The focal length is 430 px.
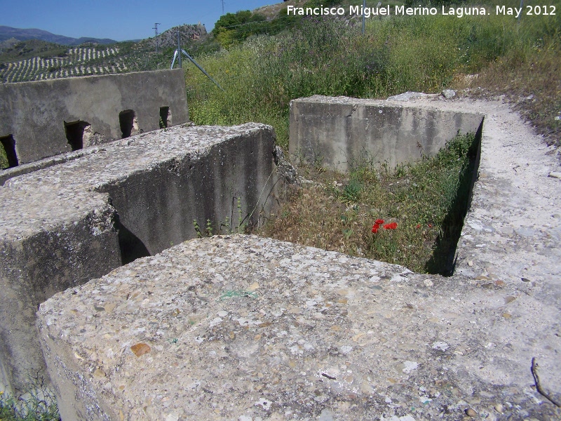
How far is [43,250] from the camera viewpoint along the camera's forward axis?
85.9 inches

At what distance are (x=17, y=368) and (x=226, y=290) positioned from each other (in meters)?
1.36

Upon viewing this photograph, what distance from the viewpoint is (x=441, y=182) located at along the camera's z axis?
16.7 ft

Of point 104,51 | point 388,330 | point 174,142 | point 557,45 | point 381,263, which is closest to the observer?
point 388,330

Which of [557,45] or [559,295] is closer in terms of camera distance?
[559,295]

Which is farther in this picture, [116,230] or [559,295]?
[116,230]

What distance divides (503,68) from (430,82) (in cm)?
119

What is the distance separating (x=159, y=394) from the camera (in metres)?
1.50

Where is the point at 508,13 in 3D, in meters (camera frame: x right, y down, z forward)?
(4.89, -4.22, 9.33)

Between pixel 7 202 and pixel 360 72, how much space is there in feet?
21.6

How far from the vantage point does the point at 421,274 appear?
209 cm

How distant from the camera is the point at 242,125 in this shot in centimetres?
470

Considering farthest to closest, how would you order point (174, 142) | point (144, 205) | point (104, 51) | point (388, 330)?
point (104, 51)
point (174, 142)
point (144, 205)
point (388, 330)

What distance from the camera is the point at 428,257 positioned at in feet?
13.3

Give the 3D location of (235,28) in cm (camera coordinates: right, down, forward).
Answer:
(-205, -825, 1970)

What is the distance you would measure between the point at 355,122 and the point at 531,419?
5.37 meters

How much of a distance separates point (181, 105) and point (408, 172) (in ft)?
12.2

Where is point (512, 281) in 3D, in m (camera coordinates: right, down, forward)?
(1.09, 0.34, 2.04)

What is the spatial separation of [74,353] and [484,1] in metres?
12.2

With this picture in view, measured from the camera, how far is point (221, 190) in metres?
4.11

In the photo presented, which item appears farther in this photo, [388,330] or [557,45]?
[557,45]

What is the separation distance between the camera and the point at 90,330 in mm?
1786

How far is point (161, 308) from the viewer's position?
1908mm
